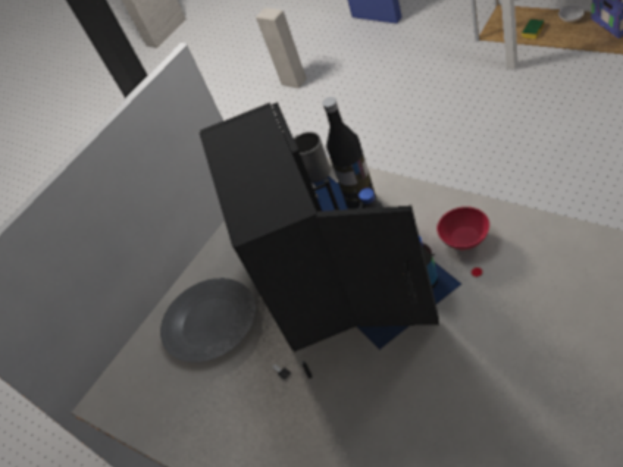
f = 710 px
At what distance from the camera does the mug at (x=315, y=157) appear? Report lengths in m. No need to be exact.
It's 1.7 m away.
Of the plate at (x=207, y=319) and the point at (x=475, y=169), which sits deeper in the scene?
The point at (x=475, y=169) is more distant.
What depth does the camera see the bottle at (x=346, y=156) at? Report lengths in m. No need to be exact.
1.5 m.
